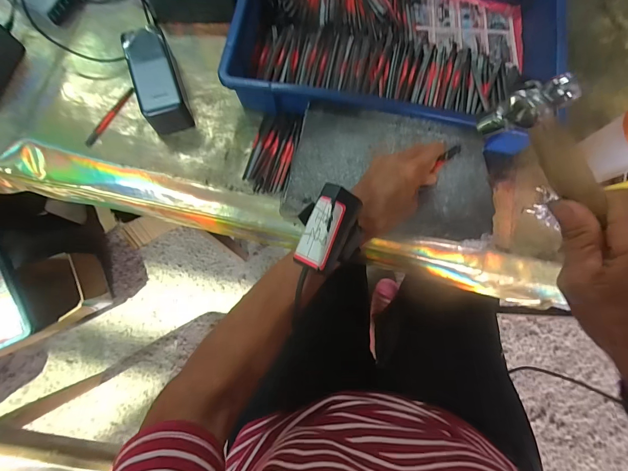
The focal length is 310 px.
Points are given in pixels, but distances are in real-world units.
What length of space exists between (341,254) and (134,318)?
0.846m

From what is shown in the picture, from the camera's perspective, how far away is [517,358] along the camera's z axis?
2.982 feet

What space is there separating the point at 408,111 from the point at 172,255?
78.2 centimetres

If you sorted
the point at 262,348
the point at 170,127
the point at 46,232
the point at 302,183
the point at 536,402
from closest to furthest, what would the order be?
1. the point at 262,348
2. the point at 302,183
3. the point at 170,127
4. the point at 46,232
5. the point at 536,402

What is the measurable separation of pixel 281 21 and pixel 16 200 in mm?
742

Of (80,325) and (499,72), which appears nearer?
(499,72)

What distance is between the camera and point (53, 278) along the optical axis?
0.741 meters

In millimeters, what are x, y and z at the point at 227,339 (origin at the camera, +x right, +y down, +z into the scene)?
(-71, 86, 259)

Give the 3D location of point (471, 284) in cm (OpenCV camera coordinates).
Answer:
(22.6, 7.1, 44.9)

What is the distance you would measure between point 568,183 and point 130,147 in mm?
479

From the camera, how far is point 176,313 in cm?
89.6

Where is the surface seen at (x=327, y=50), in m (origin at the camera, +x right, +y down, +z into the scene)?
(0.018, -0.256, 0.436)

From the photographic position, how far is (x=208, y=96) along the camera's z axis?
1.462 feet

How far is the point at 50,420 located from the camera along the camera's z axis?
2.788 ft

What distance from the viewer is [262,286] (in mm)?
285

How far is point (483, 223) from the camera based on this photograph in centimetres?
36.9

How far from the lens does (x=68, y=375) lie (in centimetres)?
84.4

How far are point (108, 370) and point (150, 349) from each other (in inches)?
4.50

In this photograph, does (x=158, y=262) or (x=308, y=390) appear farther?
(x=158, y=262)

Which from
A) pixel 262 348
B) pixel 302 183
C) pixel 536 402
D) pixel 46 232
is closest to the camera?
pixel 262 348

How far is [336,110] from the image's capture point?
0.391 meters

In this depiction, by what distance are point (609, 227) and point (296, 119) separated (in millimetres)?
345

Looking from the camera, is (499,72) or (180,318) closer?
(499,72)
